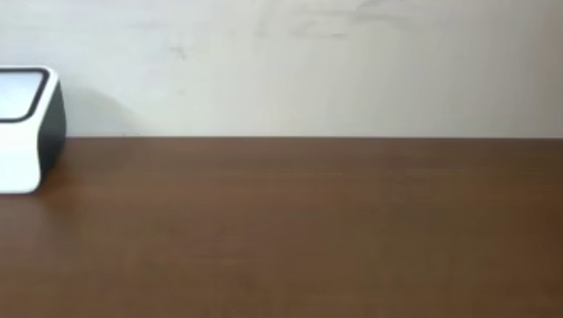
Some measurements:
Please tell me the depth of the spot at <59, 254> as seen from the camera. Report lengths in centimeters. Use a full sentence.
The camera sees the spot at <59, 254> at a depth of 41.3 centimeters.

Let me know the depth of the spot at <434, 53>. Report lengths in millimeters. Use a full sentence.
In camera coordinates, the spot at <434, 53> has a depth of 598 millimeters.

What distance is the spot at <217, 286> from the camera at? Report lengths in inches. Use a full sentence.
The z-distance from the camera to the spot at <217, 286> is 15.1 inches.

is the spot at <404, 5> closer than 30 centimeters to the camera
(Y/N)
N

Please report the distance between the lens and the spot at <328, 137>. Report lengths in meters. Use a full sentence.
Looking through the camera, the spot at <328, 137> is about 0.637 meters away.

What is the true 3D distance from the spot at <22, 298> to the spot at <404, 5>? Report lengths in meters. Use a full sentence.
Going straight from the spot at <22, 298> to the spot at <404, 5> covers 0.450 meters.

